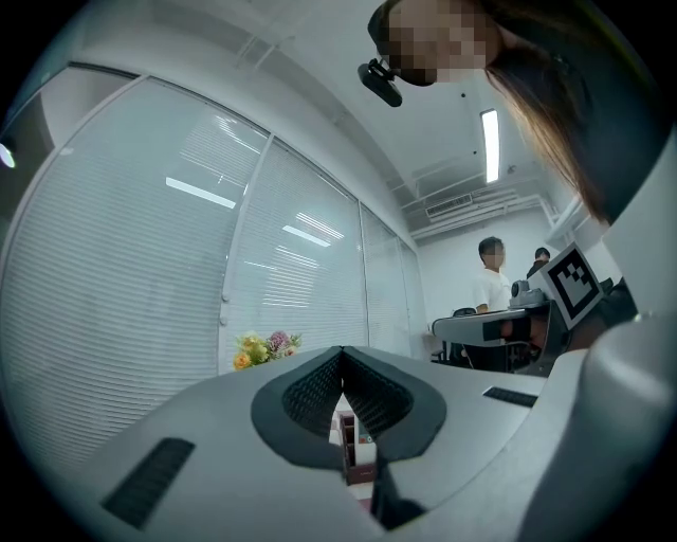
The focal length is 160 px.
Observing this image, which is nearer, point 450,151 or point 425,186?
point 450,151

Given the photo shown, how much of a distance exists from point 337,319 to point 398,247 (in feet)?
5.65

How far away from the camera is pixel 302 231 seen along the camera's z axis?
0.99m

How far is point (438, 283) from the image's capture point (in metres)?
2.84

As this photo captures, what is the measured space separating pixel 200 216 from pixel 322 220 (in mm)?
787

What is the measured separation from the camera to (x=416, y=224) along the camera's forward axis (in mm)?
3127

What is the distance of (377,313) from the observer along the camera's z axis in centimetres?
145.0

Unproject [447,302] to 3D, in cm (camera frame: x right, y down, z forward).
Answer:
(204.3, 59.0, 264.6)

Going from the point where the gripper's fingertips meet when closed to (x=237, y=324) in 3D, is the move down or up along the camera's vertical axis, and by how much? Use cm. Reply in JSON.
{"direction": "down", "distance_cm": 17.6}

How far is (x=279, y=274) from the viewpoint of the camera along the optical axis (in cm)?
81.5

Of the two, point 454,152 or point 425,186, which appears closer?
point 454,152

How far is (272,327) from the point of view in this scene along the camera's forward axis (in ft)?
2.35

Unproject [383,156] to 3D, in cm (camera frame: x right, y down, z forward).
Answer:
(69.3, -181.1, 215.5)

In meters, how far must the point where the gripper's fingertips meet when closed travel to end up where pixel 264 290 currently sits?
0.73

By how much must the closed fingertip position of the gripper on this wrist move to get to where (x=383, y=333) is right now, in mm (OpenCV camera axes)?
(420, 560, 1354)

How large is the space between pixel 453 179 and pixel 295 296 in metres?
3.36

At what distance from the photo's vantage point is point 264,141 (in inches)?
34.43

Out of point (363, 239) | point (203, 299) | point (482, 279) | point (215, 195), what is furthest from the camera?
point (363, 239)

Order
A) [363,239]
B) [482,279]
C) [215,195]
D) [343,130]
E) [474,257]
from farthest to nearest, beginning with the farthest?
[474,257] > [343,130] > [363,239] > [482,279] > [215,195]

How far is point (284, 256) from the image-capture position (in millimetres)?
854

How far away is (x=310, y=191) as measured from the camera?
1141mm

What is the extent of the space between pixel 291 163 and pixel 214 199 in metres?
0.69

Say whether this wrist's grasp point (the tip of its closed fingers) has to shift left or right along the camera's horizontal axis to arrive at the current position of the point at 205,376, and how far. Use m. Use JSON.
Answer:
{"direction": "left", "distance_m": 0.529}

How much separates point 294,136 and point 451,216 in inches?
115.62

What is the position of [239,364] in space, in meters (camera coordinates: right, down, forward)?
(-0.301, 0.283, 0.396)

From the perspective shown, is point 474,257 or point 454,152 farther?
point 474,257

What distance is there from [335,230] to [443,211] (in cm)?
255.7
